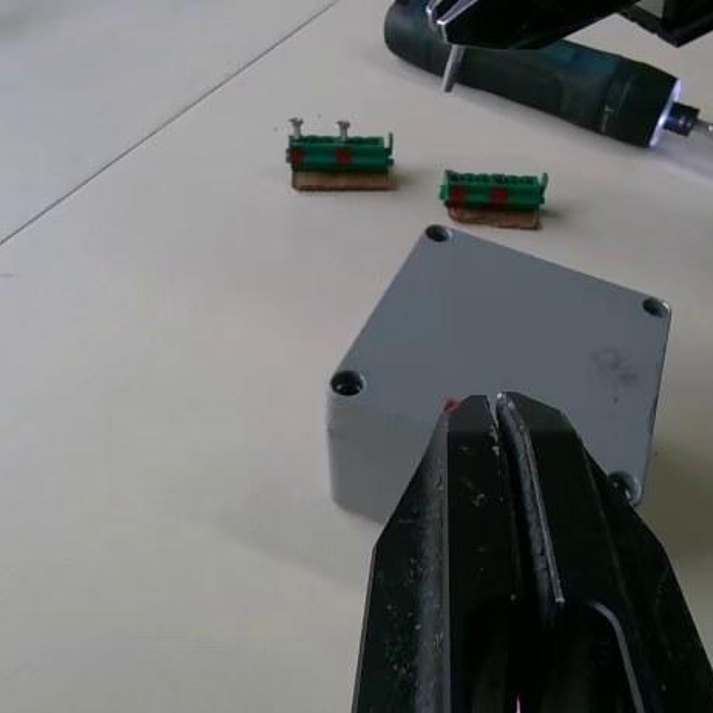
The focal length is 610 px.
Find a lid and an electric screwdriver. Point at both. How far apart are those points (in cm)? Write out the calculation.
Lid: at (534, 331), depth ≈ 16.0 cm
Electric screwdriver: at (557, 79), depth ≈ 30.9 cm
Offset across the image ≈ 14.3 cm
Depth offset = 30.9 − 16.0 = 14.9 cm
Straight-line distance = √(offset across the image² + depth offset²) = √(14.3² + 14.9²) = 20.7 cm
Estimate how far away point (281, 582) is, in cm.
16.5
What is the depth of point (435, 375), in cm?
14.7
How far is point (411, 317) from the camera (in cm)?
15.9
